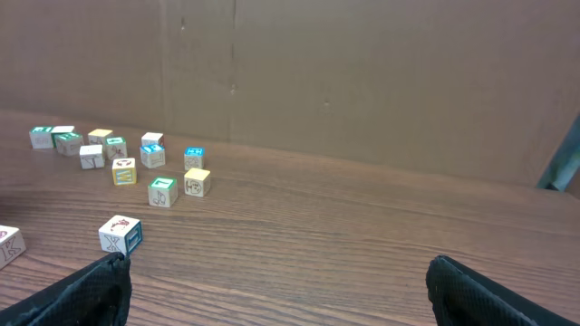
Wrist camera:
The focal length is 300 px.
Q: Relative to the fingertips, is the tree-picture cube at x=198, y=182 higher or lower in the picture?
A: The tree-picture cube at x=198, y=182 is higher in the picture.
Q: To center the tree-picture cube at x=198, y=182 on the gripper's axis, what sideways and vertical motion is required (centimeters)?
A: To center the tree-picture cube at x=198, y=182 on the tool axis, the gripper moves 13.4 cm left and 13.6 cm down.
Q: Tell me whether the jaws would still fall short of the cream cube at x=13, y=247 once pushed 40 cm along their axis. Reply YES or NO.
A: NO
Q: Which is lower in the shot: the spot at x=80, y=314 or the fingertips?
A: In the shot, the spot at x=80, y=314 appears lower than the fingertips.
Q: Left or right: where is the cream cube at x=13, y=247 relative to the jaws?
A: With the gripper as reference, the cream cube at x=13, y=247 sits to the left.
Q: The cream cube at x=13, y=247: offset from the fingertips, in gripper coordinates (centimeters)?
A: The fingertips will meet the cream cube at x=13, y=247 after a gripper-frame move of 28.1 cm left, 13.3 cm down and 16.1 cm forward.
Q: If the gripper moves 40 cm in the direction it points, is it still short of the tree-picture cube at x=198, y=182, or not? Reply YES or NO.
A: NO
